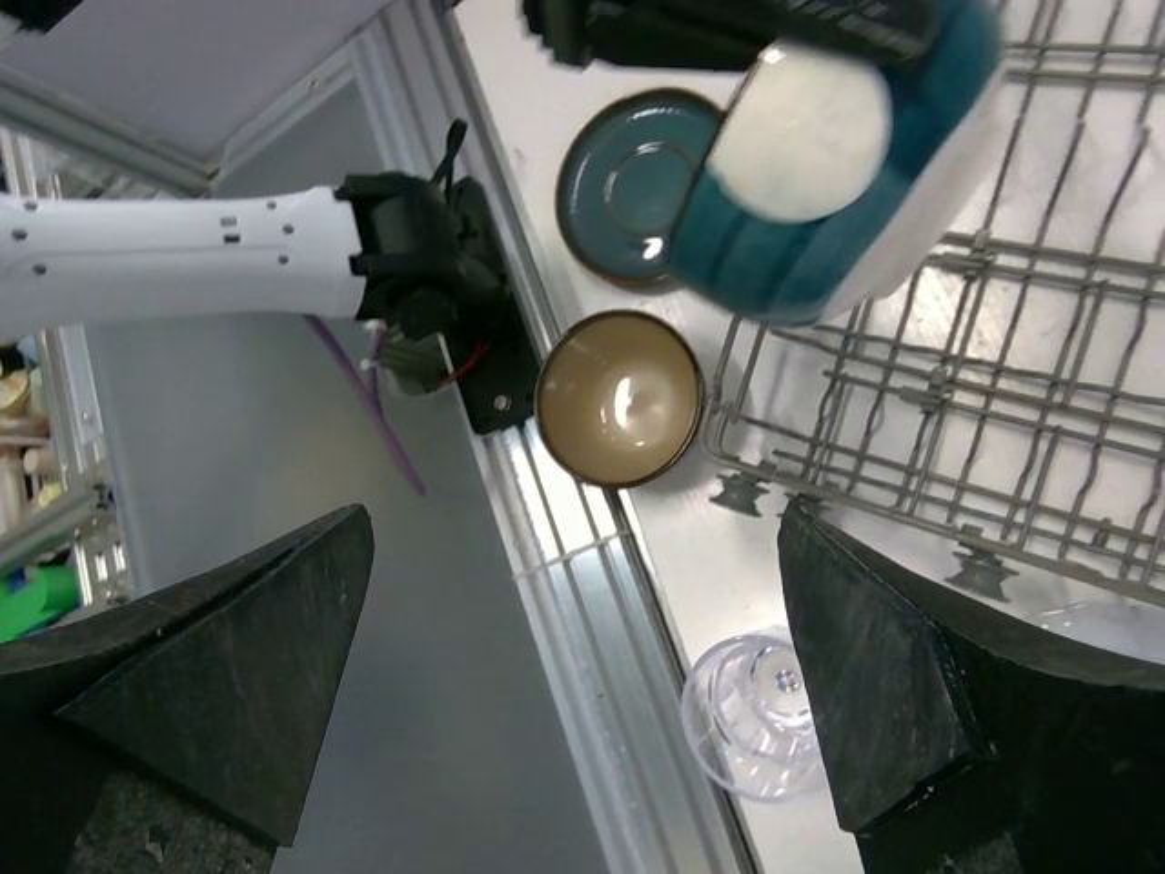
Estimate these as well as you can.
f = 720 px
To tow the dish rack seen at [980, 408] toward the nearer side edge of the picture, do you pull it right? Yes
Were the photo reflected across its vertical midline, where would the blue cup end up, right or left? Left
